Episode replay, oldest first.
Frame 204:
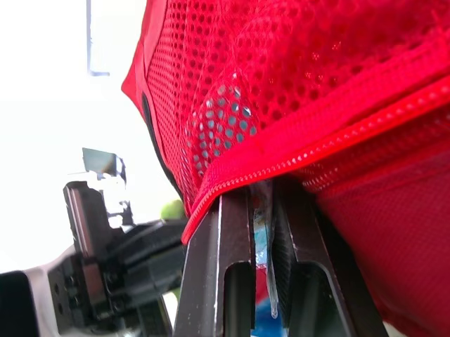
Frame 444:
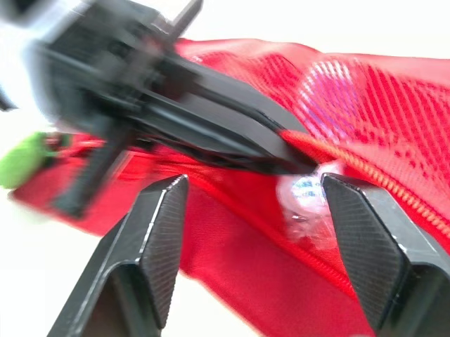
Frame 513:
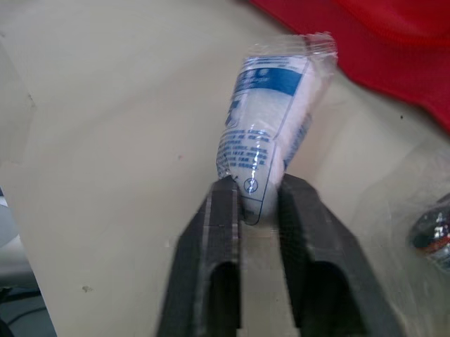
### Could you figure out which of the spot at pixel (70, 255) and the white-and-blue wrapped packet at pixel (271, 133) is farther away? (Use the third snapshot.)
The spot at pixel (70, 255)

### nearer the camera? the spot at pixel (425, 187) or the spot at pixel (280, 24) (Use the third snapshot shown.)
The spot at pixel (425, 187)

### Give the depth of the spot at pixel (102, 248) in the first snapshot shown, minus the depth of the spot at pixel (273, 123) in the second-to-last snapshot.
4.4 centimetres

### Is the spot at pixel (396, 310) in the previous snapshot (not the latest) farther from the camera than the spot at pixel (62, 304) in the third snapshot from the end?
No

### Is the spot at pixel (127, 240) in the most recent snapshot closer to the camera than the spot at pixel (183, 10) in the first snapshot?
Yes

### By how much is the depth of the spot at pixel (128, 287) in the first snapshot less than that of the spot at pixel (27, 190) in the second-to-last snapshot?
8.3 centimetres

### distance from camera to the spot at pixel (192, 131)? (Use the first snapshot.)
12.0 centimetres

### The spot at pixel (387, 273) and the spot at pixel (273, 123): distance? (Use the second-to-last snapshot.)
6.2 centimetres

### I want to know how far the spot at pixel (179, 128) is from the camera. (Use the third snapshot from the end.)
13.5 centimetres

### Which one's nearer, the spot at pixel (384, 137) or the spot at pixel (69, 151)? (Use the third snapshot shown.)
The spot at pixel (384, 137)

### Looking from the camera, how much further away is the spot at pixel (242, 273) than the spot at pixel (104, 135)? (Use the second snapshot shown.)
2.3 centimetres

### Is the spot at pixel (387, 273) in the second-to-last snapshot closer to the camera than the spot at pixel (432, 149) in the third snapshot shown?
Yes

